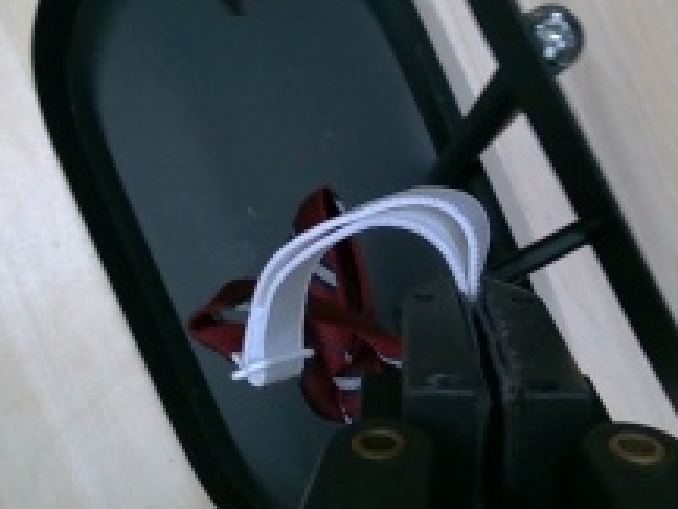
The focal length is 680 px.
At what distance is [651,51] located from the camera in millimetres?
307

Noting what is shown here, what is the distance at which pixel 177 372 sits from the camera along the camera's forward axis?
303 millimetres

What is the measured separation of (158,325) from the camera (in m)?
0.30

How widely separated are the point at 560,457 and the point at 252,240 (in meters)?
0.24

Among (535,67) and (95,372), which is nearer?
(535,67)

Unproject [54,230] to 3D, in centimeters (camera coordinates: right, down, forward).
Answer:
(-12.2, -1.0, 30.8)

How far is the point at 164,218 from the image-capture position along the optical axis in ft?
1.00

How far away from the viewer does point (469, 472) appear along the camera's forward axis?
0.08 metres

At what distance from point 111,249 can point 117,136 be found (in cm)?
4.9

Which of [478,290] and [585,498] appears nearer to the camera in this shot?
[585,498]

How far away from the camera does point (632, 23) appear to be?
307 millimetres

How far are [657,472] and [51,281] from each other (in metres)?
0.29

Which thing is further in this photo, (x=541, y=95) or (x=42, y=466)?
(x=42, y=466)

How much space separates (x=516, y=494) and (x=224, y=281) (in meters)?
0.24

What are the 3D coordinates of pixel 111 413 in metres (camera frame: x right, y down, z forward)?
(-0.098, 0.069, 0.304)

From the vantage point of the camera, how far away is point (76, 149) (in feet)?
1.00

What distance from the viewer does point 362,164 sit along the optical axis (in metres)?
0.30

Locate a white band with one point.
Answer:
(378,215)
